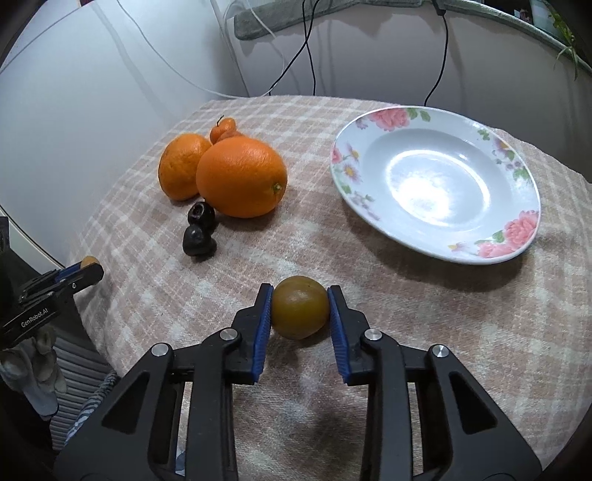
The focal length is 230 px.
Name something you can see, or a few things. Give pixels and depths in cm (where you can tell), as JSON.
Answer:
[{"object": "small olive-brown fruit", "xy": [300, 312], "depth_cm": 10.1}, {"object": "pink checked cloth", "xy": [407, 296], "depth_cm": 12.0}, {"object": "tiny orange fruit", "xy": [222, 130]}, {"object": "flowered white plate", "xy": [492, 147]}]

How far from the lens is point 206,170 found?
0.16 metres

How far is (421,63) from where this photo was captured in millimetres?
284

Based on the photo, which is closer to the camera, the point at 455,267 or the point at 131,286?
the point at 455,267

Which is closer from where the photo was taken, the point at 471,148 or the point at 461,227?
the point at 461,227

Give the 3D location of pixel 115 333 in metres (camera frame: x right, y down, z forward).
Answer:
(-0.167, 0.090, 0.143)

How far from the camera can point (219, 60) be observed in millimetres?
422

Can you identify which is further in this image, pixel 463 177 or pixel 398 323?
pixel 463 177

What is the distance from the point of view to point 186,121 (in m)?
0.39

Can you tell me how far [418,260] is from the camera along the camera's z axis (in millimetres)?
131

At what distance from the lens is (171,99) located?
14.60 inches

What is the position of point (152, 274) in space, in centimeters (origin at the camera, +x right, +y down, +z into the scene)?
(-13.0, 3.6, 17.3)

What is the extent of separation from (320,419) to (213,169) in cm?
17.3

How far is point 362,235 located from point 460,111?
0.40 metres

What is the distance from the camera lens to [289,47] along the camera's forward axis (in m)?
0.38

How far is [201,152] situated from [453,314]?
0.25 metres

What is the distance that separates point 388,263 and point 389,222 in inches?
1.09

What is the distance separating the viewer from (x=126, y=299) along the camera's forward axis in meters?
0.16
